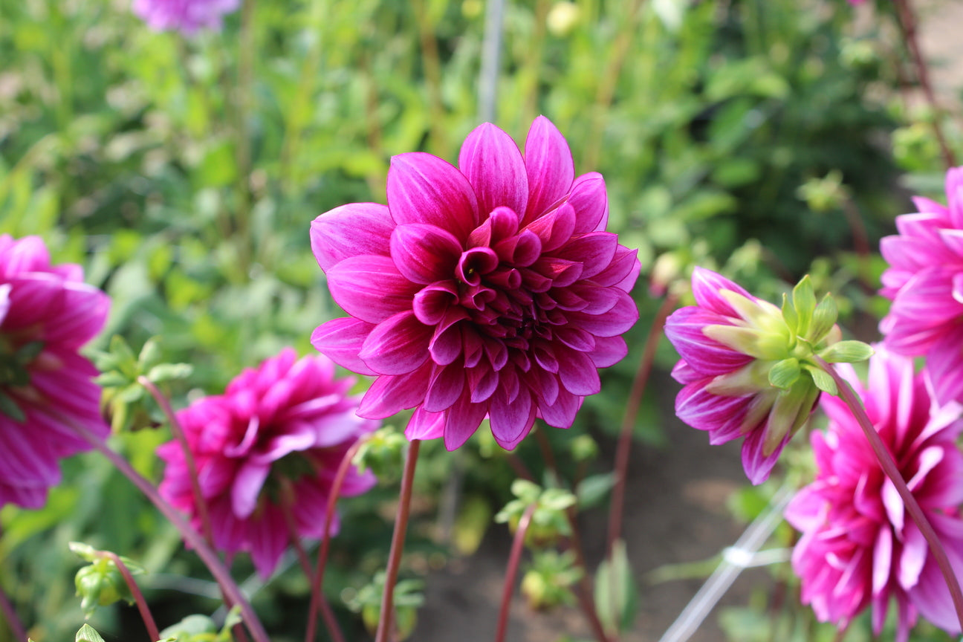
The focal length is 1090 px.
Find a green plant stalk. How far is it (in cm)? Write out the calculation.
Position in the image: (187, 457)
Opposite edges: (145, 377), (214, 546)
Size in pixels = sqrt((214 - 145)**2 + (546 - 377)**2) = 183 px
Actual size ~ 6.1 cm
Depth = focal length * actual size / size in pixels = 1090 * 6.1 / 183 = 36.3 cm
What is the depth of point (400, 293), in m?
0.297
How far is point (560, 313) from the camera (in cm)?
30.0
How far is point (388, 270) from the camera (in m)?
0.294
